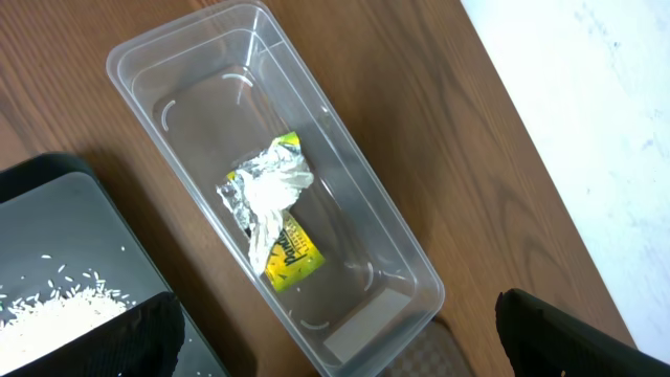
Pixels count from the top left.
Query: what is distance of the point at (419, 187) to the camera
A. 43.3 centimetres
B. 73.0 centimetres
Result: A
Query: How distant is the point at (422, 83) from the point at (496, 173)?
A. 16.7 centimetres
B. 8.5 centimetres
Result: A
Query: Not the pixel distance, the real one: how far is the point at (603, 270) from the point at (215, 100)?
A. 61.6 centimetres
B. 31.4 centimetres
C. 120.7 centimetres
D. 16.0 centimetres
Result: A
